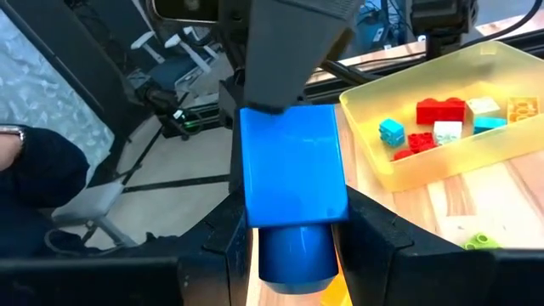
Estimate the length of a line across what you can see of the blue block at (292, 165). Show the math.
True size ≈ 3.1 cm
Endpoints: (243, 168), (342, 162)
Apparent size = √((342 - 243)² + (168 - 162)²) = 99 px
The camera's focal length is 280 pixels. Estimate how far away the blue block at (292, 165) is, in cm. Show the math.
Distance from the camera = focal length × true size / apparent size = 280 × 3.1 / 99 = 8.8 cm
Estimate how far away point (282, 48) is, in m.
0.076
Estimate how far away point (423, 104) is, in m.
0.429
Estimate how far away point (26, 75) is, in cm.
194.1
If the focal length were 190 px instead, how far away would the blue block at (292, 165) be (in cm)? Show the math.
Distance from the camera = focal length × true size / apparent size = 190 × 3.1 / 99 = 5.9 cm
